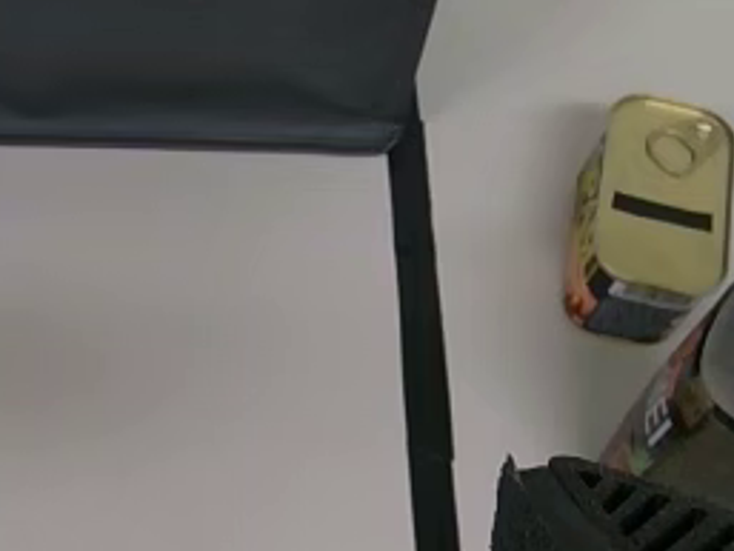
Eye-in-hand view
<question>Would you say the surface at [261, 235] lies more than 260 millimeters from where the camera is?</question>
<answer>Yes</answer>
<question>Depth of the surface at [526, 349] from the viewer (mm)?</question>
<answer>511</answer>
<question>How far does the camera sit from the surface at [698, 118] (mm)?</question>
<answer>530</answer>
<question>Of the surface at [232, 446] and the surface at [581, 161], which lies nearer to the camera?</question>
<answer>surface at [232, 446]</answer>
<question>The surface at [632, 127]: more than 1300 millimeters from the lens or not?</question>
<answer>No</answer>
